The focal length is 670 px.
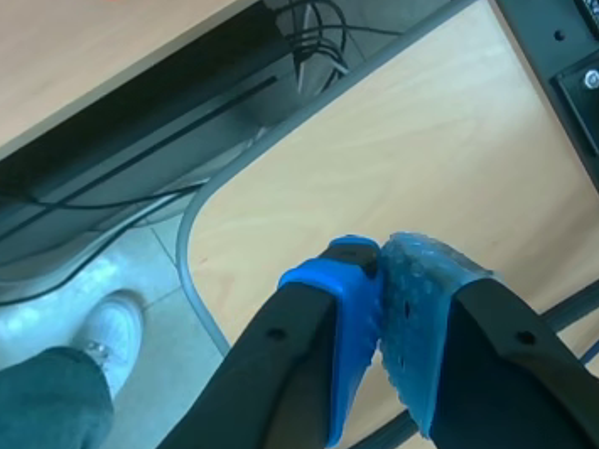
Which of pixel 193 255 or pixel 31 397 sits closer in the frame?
pixel 193 255

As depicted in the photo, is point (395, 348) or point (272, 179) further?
point (272, 179)

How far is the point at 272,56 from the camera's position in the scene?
57.6 centimetres

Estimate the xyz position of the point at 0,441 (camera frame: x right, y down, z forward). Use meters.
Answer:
(-0.372, 0.271, 0.827)

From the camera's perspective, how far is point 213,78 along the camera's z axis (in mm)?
564

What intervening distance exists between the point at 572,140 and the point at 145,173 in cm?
46.5

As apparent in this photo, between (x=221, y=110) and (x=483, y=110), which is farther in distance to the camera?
(x=221, y=110)

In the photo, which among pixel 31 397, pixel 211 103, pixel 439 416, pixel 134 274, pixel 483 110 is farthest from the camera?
pixel 134 274

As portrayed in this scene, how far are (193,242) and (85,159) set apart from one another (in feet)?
0.733

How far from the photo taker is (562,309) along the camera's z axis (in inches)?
14.53

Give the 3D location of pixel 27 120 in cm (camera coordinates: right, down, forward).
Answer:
(-16.4, -6.3, 40.7)

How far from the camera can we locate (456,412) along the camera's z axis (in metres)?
0.102

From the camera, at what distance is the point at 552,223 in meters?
0.390

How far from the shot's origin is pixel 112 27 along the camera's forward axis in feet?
1.312

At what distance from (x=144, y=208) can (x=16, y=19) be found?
0.730m

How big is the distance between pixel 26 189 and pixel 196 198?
9.48 inches

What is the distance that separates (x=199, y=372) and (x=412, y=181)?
0.859 m

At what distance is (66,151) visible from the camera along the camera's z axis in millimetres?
560

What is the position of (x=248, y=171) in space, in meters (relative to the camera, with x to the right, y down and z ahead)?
(-0.029, -0.031, 0.388)

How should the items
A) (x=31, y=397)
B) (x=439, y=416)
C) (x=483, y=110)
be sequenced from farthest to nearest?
(x=31, y=397), (x=483, y=110), (x=439, y=416)

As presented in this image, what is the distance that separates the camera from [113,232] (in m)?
1.142

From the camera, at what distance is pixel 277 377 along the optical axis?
0.082 m

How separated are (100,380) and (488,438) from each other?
1051 millimetres
